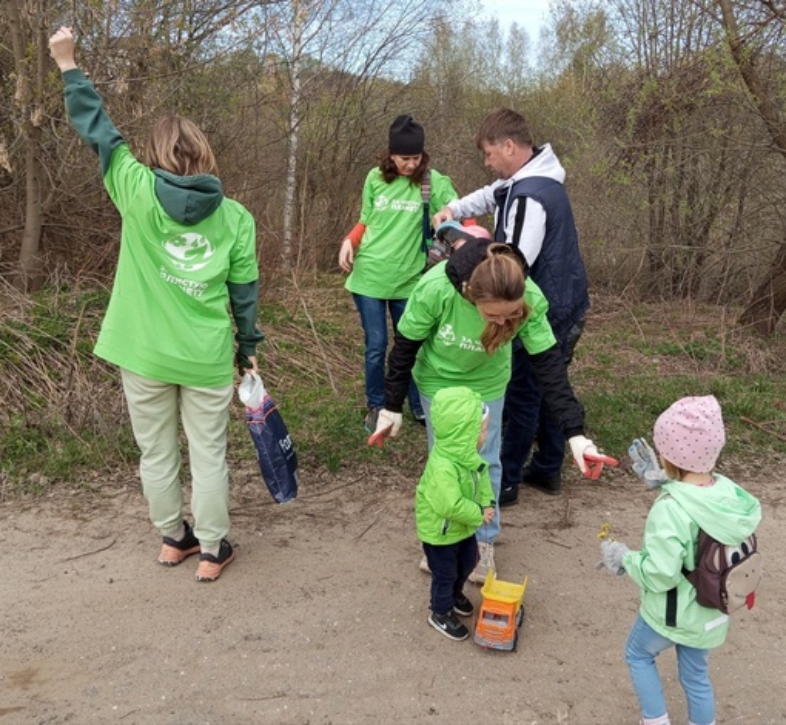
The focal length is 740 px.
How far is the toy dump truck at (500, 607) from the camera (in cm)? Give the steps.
Edges: (495, 573), (483, 648)
Actual size ~ 30.7 cm
Apparent size = sqrt((495 - 483)**2 + (648 - 573)**2) = 76 px
Distance from the camera = focal length * actual size / apparent size = 740 * 30.7 / 76 = 298.9 cm
